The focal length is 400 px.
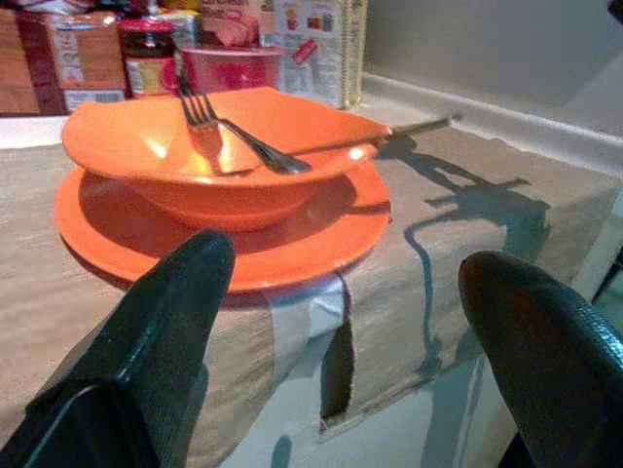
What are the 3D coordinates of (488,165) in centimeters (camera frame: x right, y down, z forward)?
(17.1, -6.7, 39.1)

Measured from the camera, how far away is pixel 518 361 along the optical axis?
0.077 meters

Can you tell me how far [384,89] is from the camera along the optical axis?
61.9cm

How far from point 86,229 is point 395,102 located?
492 millimetres

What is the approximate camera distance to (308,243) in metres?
0.234

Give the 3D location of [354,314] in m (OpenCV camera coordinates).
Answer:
(0.023, 0.047, 0.229)

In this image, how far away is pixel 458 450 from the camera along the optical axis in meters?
0.575

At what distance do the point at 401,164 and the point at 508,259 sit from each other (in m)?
0.300

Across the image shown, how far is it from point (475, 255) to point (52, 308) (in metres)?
0.187

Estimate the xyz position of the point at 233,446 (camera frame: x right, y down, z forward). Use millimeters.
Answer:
(-47, 122, 226)

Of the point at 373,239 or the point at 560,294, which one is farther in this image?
the point at 373,239

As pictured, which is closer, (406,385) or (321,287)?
(321,287)

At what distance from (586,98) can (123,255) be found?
0.448 metres

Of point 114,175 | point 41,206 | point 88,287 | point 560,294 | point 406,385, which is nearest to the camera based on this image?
point 560,294

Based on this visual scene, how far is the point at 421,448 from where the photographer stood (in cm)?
48.6

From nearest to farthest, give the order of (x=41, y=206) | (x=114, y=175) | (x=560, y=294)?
(x=560, y=294) < (x=114, y=175) < (x=41, y=206)

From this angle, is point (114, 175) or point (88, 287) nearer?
point (114, 175)

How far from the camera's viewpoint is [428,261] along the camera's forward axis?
25.2 centimetres

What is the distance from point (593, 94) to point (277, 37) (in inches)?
14.94

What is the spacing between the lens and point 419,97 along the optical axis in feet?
1.859

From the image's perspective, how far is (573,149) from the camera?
0.410m

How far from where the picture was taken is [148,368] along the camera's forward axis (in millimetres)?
61

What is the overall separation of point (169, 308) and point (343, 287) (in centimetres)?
15.7
